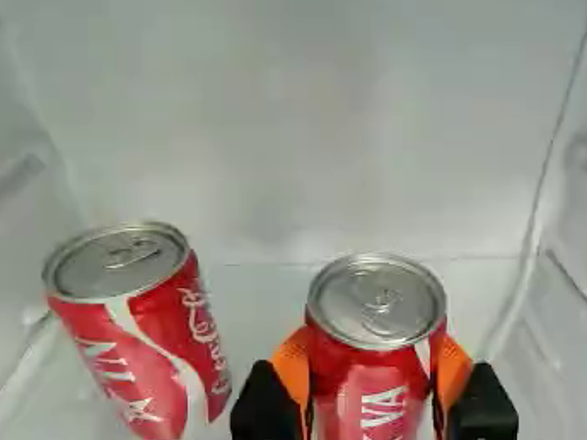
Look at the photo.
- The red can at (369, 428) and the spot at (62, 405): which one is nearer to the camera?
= red can at (369, 428)
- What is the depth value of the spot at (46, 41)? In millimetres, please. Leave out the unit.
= 310
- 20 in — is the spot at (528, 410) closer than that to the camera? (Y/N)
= Y
